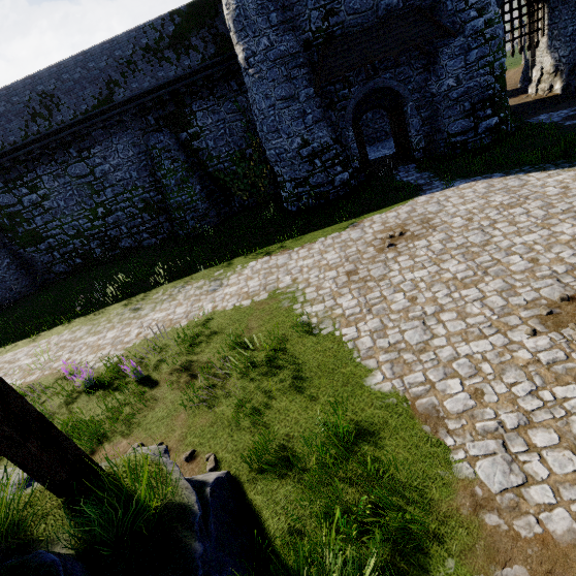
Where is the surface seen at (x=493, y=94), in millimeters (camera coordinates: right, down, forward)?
(9647, -9059, 14640)

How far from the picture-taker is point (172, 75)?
1677 cm

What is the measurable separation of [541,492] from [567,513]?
0.89 feet

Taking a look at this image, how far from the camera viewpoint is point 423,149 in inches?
642

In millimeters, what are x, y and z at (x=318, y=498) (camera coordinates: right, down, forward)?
(452, 3006, 4900)

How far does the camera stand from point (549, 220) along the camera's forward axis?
8.15 metres

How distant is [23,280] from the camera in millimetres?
21954

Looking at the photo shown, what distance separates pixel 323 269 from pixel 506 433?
21.3ft

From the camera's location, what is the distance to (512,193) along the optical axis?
9980 mm

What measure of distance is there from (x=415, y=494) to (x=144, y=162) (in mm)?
20703

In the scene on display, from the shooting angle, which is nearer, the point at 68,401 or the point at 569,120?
the point at 68,401

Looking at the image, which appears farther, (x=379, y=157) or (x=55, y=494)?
(x=379, y=157)

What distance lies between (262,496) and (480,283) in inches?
238

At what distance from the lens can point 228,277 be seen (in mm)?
12553

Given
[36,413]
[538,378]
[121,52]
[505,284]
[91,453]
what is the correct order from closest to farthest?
[36,413], [538,378], [505,284], [91,453], [121,52]

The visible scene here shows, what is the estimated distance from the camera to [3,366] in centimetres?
1329

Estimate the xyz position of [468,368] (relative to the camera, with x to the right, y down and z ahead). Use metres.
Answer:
(3.12, 1.37, 5.67)

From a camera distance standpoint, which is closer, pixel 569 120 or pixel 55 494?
pixel 55 494

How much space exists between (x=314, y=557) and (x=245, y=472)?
6.69ft

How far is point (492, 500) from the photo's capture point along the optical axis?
4109 millimetres

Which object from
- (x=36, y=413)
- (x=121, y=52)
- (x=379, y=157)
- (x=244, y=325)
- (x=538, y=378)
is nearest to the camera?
(x=36, y=413)

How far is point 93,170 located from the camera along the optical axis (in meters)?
19.6

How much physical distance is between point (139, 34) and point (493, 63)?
1677cm
